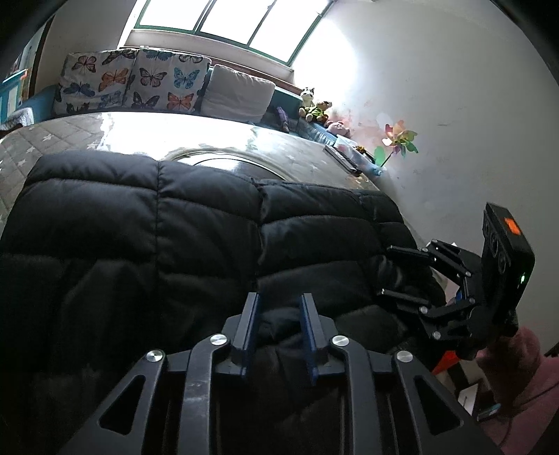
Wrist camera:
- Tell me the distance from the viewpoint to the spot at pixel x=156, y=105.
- 1241 mm
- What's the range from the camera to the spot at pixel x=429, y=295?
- 162 mm
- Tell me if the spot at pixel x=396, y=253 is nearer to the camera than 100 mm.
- No
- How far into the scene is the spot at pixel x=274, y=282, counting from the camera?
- 142 mm
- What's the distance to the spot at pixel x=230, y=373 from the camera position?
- 66 mm
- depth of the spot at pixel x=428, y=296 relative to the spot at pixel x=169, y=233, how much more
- 45 mm
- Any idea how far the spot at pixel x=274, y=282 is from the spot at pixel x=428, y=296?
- 147 mm
